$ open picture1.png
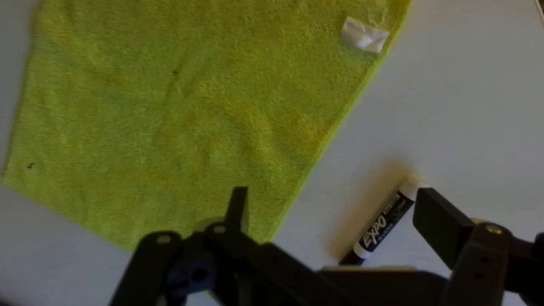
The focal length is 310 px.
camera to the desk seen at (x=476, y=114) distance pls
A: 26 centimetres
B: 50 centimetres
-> A
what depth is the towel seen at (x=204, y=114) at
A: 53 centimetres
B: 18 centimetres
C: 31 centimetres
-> C
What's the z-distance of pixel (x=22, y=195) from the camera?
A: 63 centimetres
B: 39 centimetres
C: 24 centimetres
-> B
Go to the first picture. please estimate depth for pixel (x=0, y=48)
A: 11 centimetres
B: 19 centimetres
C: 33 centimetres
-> C
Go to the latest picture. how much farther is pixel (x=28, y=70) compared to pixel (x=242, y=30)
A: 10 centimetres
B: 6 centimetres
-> B
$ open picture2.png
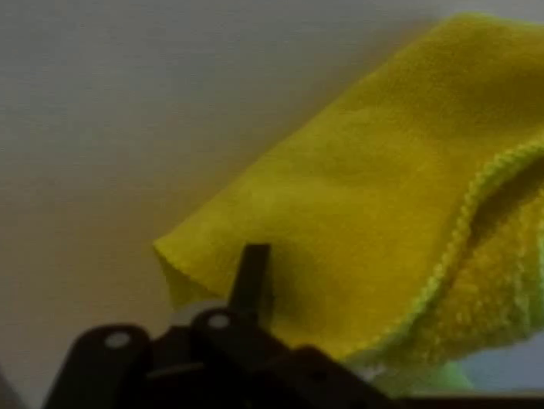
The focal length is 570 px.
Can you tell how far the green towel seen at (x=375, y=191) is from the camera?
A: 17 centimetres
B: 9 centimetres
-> A
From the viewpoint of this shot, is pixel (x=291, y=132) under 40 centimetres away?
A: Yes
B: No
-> A
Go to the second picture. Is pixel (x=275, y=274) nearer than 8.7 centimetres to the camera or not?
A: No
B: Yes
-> A
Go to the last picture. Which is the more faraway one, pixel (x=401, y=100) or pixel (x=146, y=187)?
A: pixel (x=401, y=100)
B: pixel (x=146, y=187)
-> B
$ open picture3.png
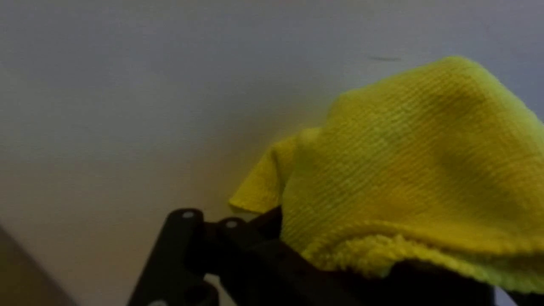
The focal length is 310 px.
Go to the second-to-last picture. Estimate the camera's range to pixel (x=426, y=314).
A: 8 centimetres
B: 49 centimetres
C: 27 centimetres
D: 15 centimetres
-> D
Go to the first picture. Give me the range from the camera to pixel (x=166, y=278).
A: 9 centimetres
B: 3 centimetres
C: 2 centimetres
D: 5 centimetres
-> A
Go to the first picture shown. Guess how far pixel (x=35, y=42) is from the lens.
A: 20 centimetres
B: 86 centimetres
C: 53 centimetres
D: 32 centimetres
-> D
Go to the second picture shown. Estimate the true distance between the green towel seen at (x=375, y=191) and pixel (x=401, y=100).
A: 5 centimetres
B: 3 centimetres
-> B
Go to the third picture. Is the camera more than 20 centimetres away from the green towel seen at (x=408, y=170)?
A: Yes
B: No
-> B
